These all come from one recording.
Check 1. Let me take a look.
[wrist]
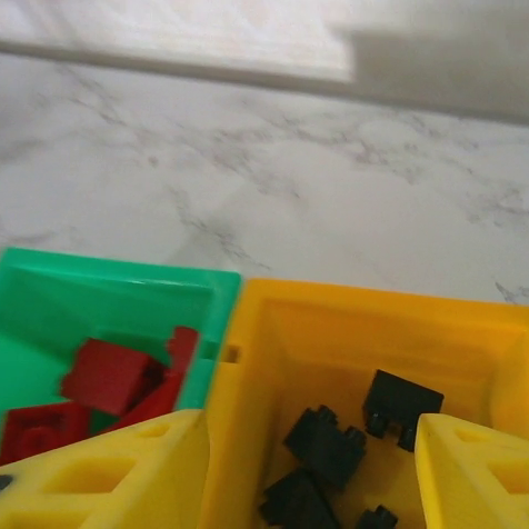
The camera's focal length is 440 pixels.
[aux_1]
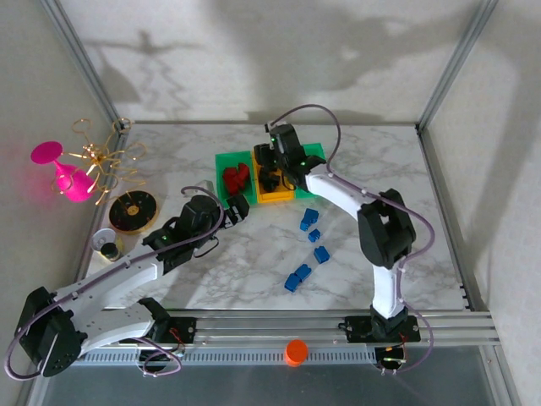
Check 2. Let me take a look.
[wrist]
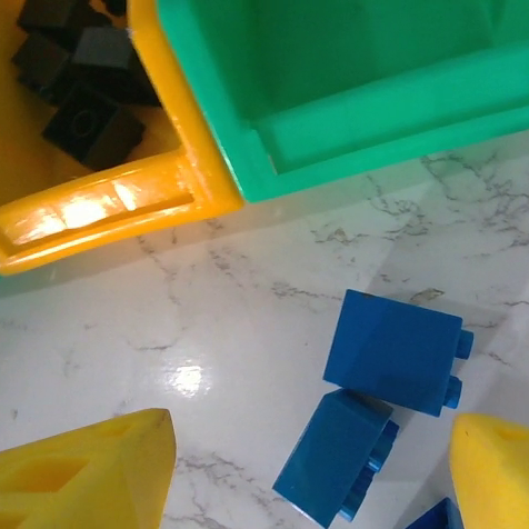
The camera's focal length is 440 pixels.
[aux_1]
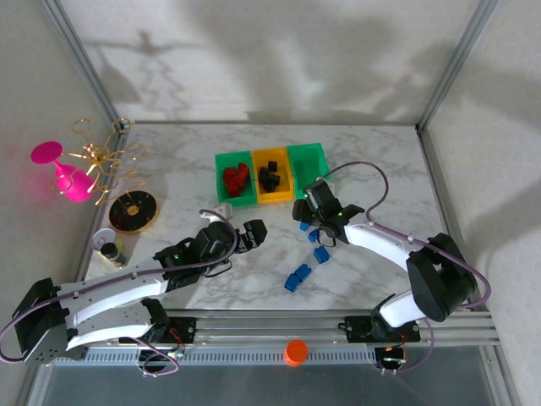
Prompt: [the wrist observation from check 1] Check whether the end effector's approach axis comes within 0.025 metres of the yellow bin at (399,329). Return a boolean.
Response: false

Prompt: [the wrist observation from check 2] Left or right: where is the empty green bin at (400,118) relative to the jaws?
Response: Right!

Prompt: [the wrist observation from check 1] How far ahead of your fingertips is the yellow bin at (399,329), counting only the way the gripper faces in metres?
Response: About 0.082 metres along the axis.

